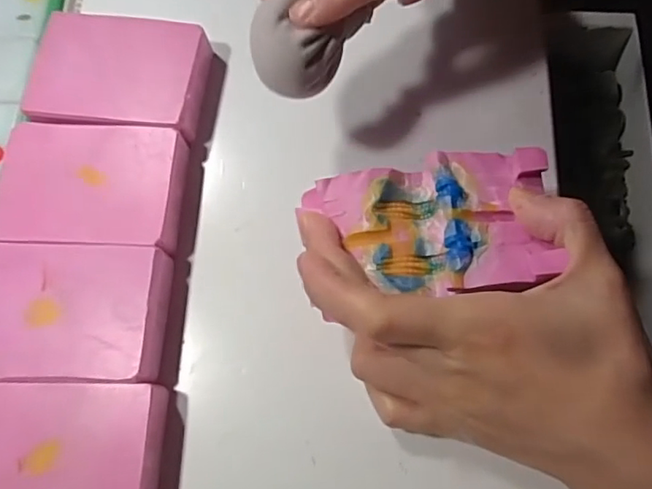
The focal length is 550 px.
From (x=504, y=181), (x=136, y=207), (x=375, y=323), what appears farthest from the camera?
(x=136, y=207)

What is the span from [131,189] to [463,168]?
150mm

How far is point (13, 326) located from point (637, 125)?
359mm

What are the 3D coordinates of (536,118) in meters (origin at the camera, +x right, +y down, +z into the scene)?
(0.111, -0.066, 0.278)

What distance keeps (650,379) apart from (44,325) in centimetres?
24.0

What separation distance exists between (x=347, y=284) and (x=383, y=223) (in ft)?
0.128

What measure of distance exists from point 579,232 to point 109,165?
208 millimetres

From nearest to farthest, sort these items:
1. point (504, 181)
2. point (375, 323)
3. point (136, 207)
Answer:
point (375, 323) → point (504, 181) → point (136, 207)

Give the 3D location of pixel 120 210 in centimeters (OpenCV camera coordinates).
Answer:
(-9.1, -1.5, 25.7)

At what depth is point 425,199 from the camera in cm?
23.1

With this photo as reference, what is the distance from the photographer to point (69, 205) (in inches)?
10.20

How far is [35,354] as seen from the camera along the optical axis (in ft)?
0.784

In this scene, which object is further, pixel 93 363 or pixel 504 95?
pixel 504 95

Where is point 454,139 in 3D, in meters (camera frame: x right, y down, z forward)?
(0.067, -0.054, 0.277)

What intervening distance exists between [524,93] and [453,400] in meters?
0.170

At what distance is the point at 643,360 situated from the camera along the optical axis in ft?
0.595

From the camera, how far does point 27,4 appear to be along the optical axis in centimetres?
31.2

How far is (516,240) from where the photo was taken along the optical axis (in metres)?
0.208

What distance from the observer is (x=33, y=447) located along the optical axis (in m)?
0.228

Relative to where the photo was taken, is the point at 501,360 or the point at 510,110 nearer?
the point at 501,360

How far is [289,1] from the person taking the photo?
214 mm

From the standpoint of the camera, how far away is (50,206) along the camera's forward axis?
0.259 metres

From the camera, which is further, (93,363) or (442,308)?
(93,363)
